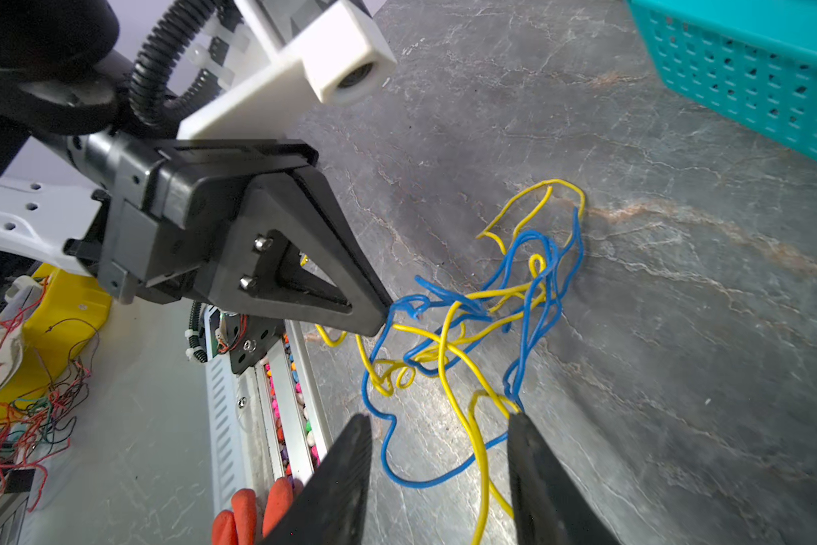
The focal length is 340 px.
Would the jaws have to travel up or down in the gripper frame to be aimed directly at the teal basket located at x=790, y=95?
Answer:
up
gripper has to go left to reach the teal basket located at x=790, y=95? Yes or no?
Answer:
no
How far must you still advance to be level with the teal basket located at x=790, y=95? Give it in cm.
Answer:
about 9.7cm
